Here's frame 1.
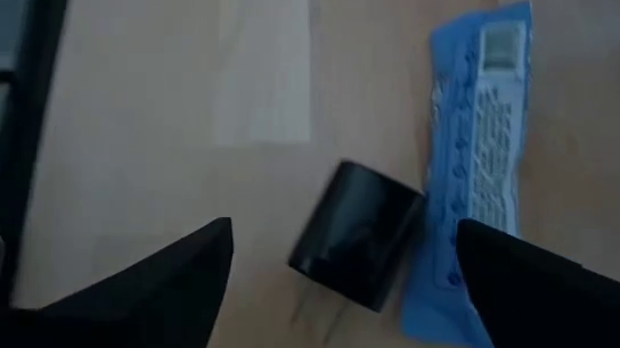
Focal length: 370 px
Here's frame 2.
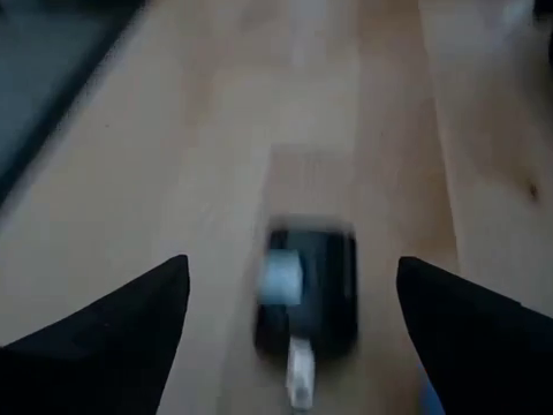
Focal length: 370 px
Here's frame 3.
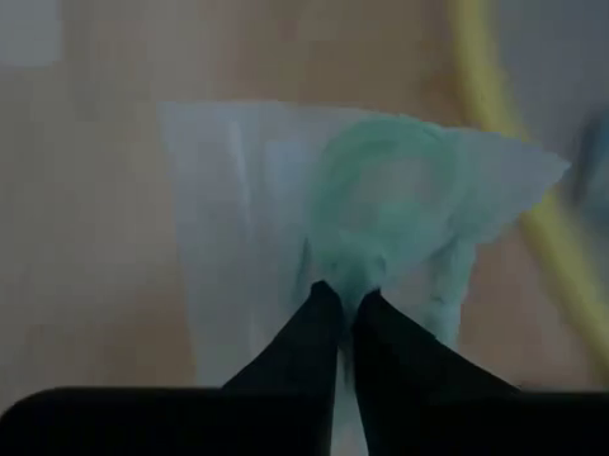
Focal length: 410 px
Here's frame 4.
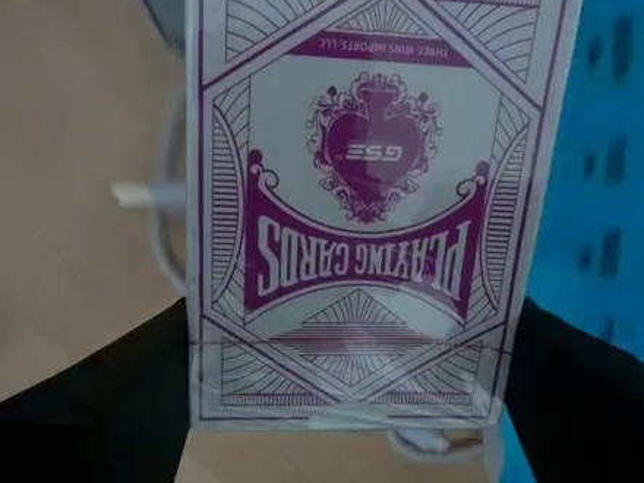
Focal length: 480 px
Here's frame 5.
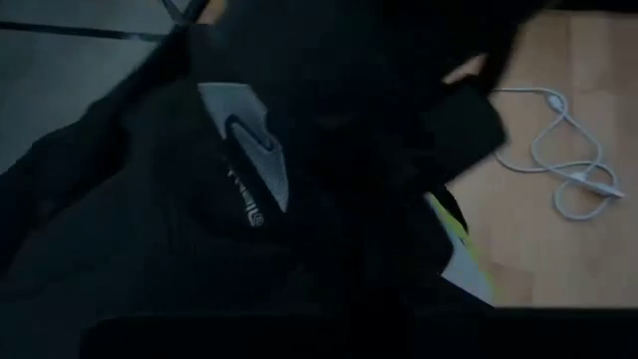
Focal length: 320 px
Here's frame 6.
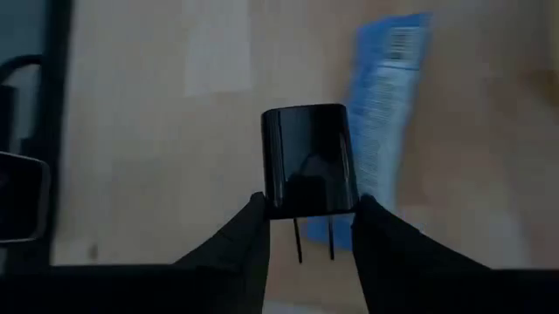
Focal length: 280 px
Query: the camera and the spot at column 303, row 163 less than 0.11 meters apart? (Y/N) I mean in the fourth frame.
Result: Y
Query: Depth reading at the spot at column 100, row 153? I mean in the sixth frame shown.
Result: It's about 0.166 meters away.
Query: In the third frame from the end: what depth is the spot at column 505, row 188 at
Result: Somewhere near 0.081 meters.
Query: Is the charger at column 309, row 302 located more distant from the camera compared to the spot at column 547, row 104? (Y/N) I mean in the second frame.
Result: N
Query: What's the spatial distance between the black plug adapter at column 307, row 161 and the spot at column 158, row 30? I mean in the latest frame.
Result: 0.151 meters
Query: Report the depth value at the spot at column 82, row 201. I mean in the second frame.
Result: The camera is 0.174 meters from the spot at column 82, row 201.
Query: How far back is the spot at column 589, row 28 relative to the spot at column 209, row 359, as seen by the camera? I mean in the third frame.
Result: by 0.042 meters
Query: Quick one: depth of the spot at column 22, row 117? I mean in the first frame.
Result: 0.165 meters from the camera.
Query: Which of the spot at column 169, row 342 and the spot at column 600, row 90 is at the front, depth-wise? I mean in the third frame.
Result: The spot at column 169, row 342, I think.
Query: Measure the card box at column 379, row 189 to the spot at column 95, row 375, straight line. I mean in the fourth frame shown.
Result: Approximately 0.052 meters.
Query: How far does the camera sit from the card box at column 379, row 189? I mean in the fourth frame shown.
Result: The card box at column 379, row 189 sits about 0.080 meters away.
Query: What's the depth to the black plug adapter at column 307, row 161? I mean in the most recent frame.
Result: Approximately 0.088 meters.
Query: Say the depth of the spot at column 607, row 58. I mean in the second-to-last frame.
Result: The depth is 0.434 meters.
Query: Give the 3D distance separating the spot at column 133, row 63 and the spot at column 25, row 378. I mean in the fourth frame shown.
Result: The distance is about 0.127 meters.
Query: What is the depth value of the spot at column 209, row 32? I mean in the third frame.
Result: The depth is 0.153 meters.
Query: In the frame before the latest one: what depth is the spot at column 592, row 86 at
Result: 0.421 meters.
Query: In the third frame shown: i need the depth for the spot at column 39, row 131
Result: Its depth is about 0.139 meters.
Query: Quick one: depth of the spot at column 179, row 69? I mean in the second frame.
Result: It's roughly 0.235 meters from the lens.
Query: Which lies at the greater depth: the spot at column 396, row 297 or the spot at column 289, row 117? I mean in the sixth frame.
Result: The spot at column 289, row 117.
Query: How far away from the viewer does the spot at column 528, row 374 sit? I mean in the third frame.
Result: That's 0.161 meters.
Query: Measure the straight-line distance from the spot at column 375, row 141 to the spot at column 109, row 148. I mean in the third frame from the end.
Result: Around 0.109 meters, point to point.
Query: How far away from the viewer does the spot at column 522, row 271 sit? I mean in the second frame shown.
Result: The spot at column 522, row 271 sits about 0.155 meters away.
